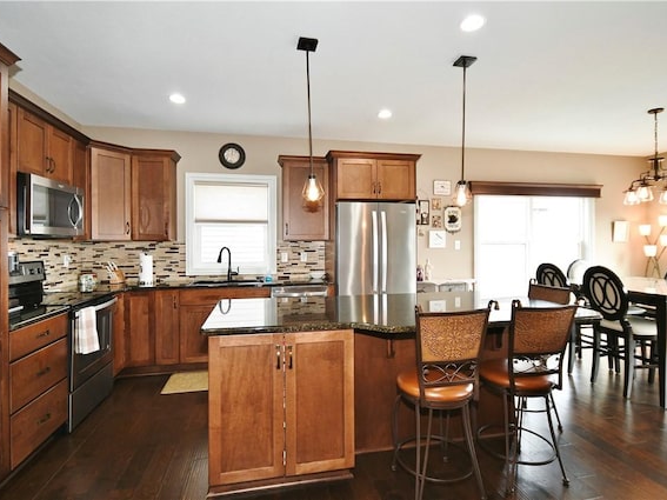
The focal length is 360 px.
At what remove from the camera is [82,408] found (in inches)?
106

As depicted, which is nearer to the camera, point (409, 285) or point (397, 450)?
point (397, 450)

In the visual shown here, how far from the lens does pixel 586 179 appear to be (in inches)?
219

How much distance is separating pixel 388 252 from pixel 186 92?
8.39ft

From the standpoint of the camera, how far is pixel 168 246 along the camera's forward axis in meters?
4.22

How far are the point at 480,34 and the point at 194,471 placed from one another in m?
3.22

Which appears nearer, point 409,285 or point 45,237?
point 45,237

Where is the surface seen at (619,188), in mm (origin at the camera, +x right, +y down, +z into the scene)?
(4345, -930, 5697)

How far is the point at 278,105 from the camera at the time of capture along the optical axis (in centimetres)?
350

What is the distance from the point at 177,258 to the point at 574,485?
4035 mm

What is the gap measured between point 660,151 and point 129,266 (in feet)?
24.3

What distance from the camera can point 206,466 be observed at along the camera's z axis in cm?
216

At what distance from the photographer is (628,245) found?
574 cm

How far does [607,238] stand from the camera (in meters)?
5.66

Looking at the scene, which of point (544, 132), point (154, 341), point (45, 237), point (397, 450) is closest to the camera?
point (397, 450)

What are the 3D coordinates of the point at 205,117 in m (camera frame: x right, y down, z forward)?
(-1.34, -1.39, 3.76)

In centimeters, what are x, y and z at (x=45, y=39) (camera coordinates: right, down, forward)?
(-188, -138, 232)

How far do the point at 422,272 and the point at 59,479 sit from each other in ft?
13.6

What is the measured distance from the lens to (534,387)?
201cm

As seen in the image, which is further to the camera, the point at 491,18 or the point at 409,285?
the point at 409,285

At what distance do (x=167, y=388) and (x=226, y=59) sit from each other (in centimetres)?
288

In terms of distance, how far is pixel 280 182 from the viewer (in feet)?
14.7

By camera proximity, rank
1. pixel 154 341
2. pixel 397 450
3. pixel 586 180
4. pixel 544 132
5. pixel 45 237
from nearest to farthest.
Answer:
pixel 397 450
pixel 45 237
pixel 154 341
pixel 544 132
pixel 586 180
